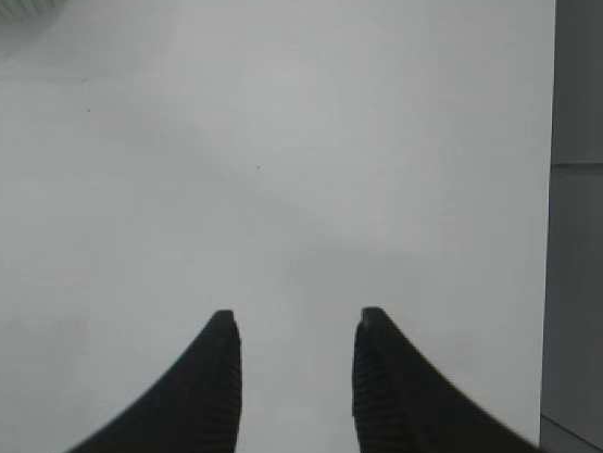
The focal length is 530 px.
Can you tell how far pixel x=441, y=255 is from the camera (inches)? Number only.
15.1
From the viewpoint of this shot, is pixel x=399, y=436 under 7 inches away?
Yes
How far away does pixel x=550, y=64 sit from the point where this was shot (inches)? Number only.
15.5
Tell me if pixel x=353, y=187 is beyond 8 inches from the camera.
Yes
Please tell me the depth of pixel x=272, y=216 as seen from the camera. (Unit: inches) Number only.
13.3
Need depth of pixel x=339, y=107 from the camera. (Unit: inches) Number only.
13.6
